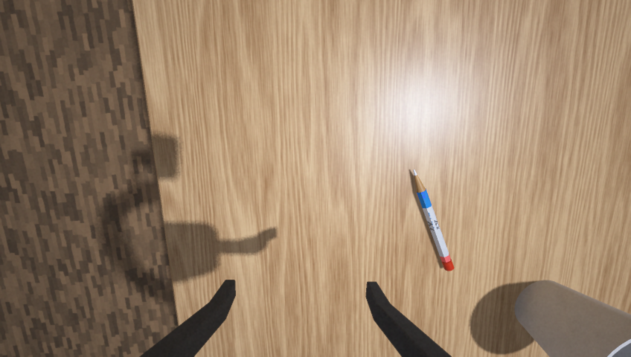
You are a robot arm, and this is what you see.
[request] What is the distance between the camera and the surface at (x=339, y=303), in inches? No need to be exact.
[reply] roughly 10 inches
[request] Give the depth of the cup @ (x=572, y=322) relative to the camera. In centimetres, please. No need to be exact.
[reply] roughly 21 centimetres
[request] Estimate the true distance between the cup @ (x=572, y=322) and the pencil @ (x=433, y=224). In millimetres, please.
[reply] roughly 130 millimetres
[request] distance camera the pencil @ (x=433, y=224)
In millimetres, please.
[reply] roughly 237 millimetres
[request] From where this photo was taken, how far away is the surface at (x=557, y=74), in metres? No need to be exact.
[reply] roughly 0.23 metres
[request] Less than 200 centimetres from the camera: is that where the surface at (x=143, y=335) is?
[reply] yes
